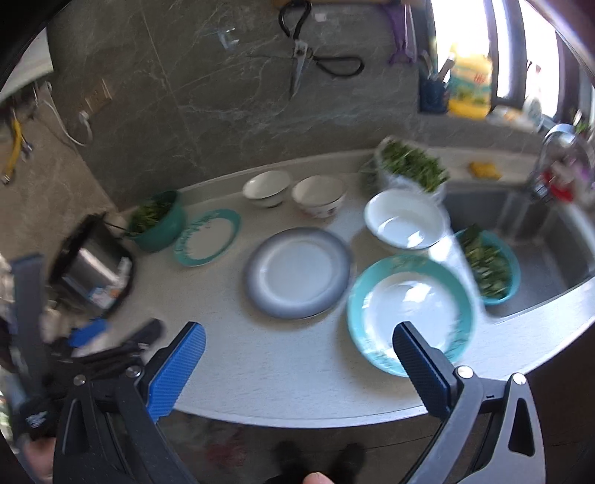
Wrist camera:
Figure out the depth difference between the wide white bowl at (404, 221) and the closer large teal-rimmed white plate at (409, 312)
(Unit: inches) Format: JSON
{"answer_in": 4.4}
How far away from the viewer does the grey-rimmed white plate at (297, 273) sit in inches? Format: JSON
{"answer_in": 16.8}
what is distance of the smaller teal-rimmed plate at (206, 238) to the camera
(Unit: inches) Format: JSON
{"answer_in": 21.4}
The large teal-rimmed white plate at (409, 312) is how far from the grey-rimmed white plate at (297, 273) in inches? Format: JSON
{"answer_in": 8.4}
